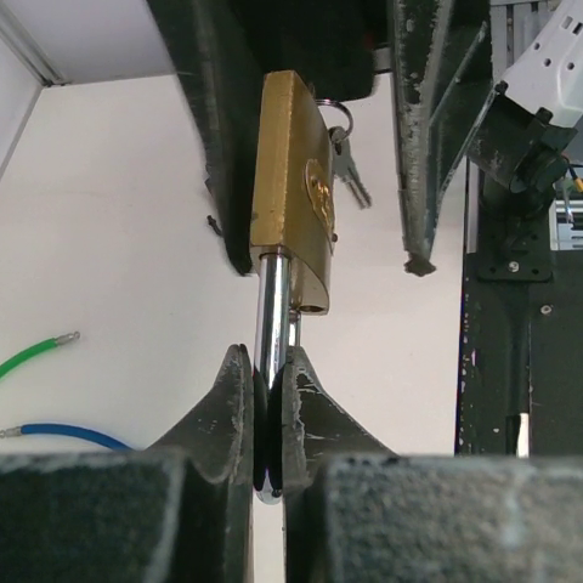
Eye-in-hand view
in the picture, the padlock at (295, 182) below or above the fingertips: Above.
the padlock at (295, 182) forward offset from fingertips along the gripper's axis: 26 millimeters.
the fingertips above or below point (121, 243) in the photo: Below.
